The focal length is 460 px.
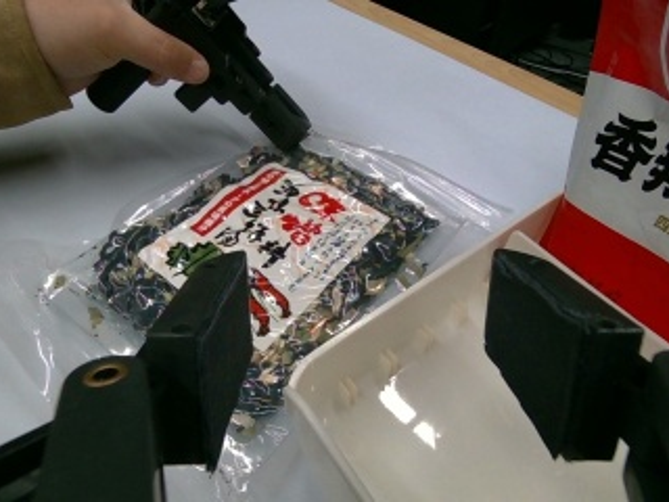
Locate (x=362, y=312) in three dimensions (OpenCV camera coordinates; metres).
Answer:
(0.015, 0.034, 0.249)

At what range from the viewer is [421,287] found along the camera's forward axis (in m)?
0.207

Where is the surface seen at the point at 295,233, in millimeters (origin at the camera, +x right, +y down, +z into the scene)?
(-24, -11, 278)

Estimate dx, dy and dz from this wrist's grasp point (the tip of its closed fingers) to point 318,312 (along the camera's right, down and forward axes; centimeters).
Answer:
(-1.6, 2.7, 13.3)

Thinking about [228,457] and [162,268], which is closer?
[228,457]

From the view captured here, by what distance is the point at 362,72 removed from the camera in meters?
0.437

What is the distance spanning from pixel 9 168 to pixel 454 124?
1.151 feet

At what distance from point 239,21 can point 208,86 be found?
7.1 centimetres

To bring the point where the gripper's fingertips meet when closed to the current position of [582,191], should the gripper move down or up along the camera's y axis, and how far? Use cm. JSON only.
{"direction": "up", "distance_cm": 3.6}

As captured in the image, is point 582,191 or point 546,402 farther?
point 582,191

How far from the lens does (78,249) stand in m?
0.287

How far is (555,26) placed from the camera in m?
1.987

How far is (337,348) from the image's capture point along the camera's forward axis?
187 mm

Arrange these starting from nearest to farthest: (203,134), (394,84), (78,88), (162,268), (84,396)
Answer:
(84,396) → (162,268) → (78,88) → (203,134) → (394,84)

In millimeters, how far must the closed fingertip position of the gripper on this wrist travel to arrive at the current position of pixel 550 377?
48

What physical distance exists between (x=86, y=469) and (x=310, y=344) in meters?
0.187

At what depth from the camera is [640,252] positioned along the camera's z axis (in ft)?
0.659

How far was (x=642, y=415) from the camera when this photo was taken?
6.7 centimetres

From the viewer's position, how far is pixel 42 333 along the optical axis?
248 mm

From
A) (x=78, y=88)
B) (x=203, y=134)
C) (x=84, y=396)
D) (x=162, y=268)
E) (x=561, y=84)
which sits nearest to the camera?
(x=84, y=396)

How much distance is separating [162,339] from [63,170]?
331 mm

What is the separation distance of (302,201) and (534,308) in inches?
8.84

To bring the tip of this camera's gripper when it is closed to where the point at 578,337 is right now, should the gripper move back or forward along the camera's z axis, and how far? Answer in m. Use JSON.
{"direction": "back", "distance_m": 0.042}

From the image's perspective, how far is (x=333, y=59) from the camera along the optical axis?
0.453 meters

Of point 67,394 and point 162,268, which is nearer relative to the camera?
point 67,394

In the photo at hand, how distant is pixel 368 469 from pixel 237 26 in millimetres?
290

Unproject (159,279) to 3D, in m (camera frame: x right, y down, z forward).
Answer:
(-0.099, 0.016, 0.256)
